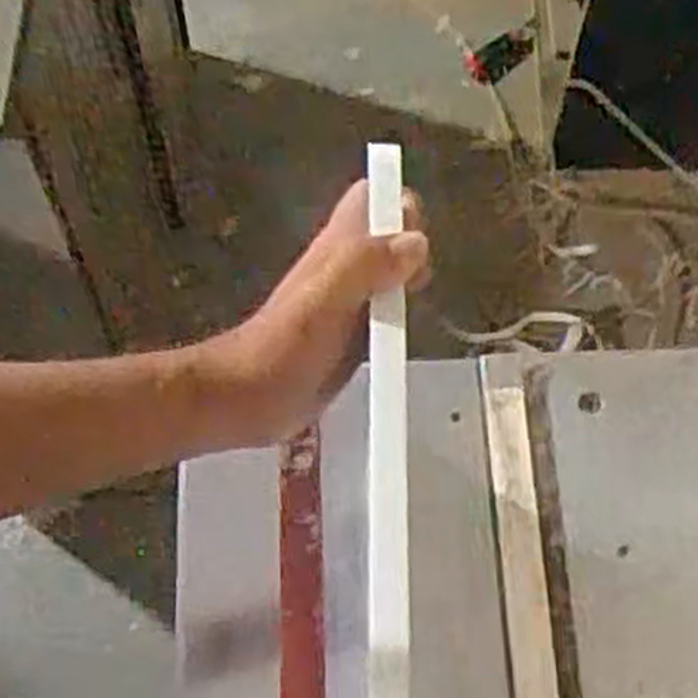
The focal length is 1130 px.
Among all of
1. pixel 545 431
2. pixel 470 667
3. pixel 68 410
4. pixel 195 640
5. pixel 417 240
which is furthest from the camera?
pixel 195 640

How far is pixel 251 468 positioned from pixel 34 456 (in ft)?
1.219

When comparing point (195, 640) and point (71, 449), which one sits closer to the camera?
point (71, 449)

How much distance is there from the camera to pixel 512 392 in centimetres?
80.5

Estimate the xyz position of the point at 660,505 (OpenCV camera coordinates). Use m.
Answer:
(0.216, 0.109, 0.777)

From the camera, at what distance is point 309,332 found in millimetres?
531

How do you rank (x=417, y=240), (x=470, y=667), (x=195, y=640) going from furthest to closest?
(x=195, y=640) > (x=470, y=667) > (x=417, y=240)

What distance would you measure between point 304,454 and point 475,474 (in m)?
0.121

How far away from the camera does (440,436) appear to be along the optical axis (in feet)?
2.655

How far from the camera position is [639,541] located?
0.765m

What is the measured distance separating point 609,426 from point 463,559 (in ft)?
0.471

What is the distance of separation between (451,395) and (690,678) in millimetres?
251

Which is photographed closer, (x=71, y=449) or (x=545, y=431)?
(x=71, y=449)

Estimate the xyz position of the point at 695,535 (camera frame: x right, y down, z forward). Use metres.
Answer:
(0.238, 0.128, 0.766)

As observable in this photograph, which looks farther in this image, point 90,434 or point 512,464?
point 512,464

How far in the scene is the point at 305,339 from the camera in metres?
0.531

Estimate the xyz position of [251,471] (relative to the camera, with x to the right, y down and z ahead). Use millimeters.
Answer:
(-80, 101, 924)

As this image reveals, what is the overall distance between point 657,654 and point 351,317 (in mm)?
354

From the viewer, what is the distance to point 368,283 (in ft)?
1.695

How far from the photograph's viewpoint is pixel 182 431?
0.560 meters

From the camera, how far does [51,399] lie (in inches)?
21.72

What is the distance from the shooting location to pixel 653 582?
2.466 feet

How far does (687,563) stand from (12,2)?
743mm
